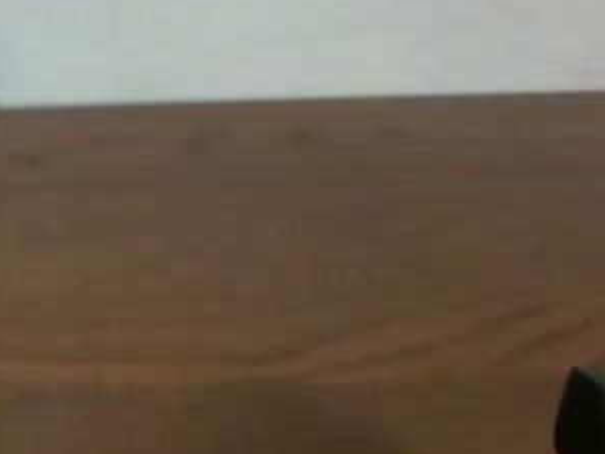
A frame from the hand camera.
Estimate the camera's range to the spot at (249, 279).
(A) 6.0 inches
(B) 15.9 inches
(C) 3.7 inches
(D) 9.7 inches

(B)

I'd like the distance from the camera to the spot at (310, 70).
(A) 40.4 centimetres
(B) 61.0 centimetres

(B)

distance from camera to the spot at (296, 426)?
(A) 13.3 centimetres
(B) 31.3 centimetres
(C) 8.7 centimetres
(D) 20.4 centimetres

(B)

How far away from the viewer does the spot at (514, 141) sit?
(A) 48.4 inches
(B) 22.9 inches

(B)

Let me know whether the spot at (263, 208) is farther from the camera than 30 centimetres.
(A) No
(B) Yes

(B)

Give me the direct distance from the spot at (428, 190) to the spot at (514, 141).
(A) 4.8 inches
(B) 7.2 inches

(A)

